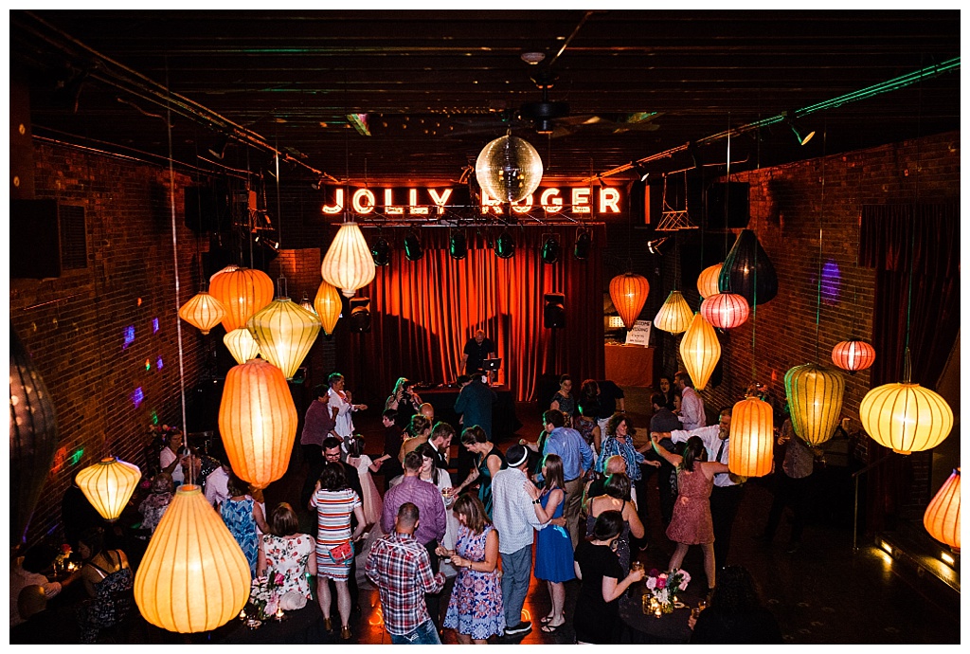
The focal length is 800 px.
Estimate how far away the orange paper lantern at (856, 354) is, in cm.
576.6
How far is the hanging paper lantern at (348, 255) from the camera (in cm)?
367.8
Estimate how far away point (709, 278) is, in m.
6.176
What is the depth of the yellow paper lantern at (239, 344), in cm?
512.1
